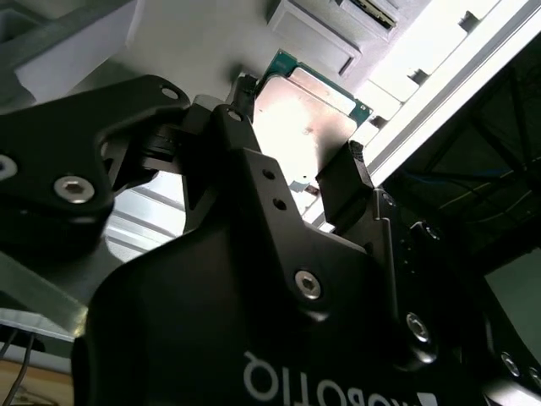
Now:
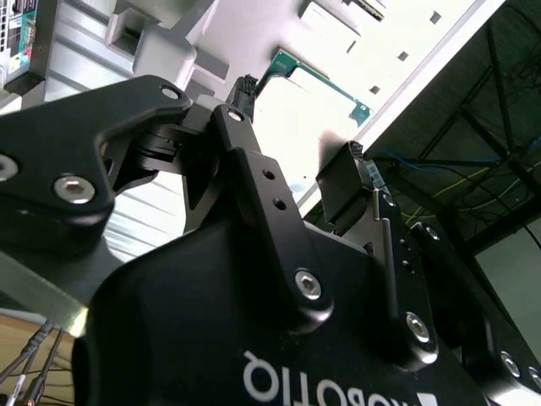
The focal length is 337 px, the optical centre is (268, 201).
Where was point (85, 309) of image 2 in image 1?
on the gripper
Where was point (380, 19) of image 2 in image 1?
[390, 26]
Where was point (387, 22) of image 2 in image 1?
[400, 31]
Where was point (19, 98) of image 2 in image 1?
out of view
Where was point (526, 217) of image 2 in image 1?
[538, 235]
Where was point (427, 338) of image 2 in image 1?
on the gripper
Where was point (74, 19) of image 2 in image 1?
out of view
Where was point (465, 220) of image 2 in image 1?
[472, 233]
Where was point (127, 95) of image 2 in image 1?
on the gripper
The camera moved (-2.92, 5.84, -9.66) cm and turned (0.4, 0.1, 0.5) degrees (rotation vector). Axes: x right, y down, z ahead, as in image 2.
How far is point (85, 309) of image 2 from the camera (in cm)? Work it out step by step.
Match in image 1: it moves with the camera, so can't triangulate
Depth ≈ 5.9 cm
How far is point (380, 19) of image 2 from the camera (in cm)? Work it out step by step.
Match in image 1: (390, 26)
Lens distortion: small
With the camera's turn undone = (390, 26) rotated by (-0.4, -0.1, -0.5) degrees = (387, 28)
Parallax in y = 28 - 19 = 9 px, too small to triangulate
Depth ≈ 27.6 cm
